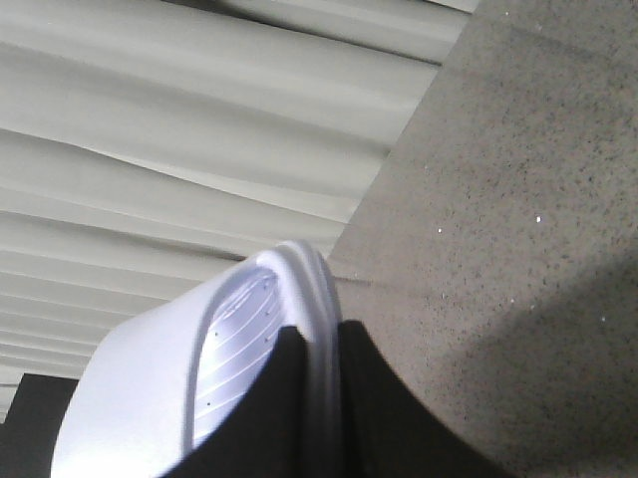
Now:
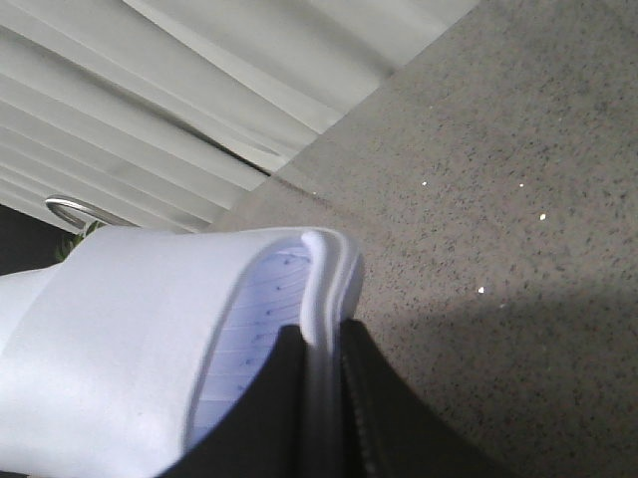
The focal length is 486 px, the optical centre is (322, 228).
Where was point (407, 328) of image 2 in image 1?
[464, 359]
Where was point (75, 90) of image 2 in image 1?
[130, 255]
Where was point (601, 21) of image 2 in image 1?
[529, 52]
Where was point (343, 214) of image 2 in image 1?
[384, 283]
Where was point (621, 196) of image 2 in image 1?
[589, 179]
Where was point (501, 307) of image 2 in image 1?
[532, 308]
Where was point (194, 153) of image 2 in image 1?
hidden
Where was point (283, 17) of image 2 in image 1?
[283, 139]
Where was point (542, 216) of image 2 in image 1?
[538, 219]
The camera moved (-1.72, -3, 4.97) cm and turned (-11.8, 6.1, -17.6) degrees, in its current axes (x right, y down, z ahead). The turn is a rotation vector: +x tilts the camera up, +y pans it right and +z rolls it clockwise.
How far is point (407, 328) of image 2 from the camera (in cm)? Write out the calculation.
Same point in image 1: (464, 359)
Lens distortion: small
With the camera's turn undone = (464, 359) rotated by (11.8, -6.1, 17.6) degrees = (377, 282)
Shift in y = 282 - 328 = -46 px
Pixels from centre = 282 - 228 = 54 px
Depth = (focal length · move down - pixels from centre · move ahead) / shift = (486 · (-3) - 54 · 4.97) / (-46) = (-1458 - 268.38) / (-46) = -1726.38 / (-46) = 37.5 cm
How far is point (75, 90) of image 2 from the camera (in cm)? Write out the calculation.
Same point in image 1: (130, 255)
Lens distortion: small
With the camera's turn undone = (130, 255) rotated by (11.8, -6.1, 17.6) degrees = (79, 82)
Shift in y = 82 - 90 = -8 px, too small to triangulate
Depth by eye ≈ 88.9 cm
